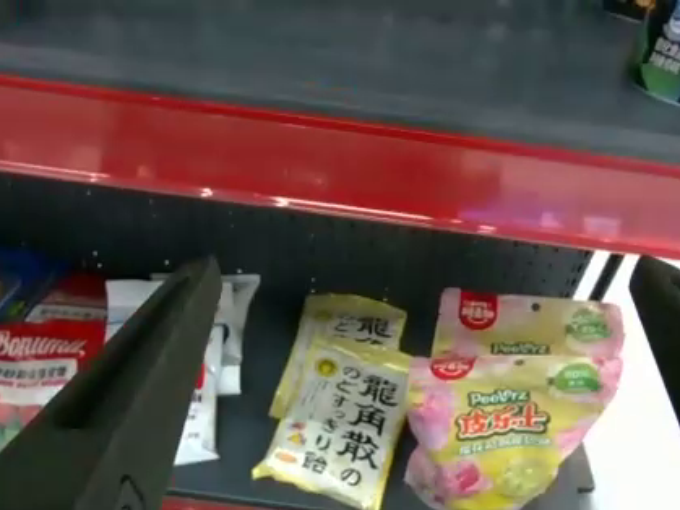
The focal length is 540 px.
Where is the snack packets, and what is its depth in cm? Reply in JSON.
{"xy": [349, 398], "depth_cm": 60.5}
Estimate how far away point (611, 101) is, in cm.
26.5
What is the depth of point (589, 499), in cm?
110.0
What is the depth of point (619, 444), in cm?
119.2
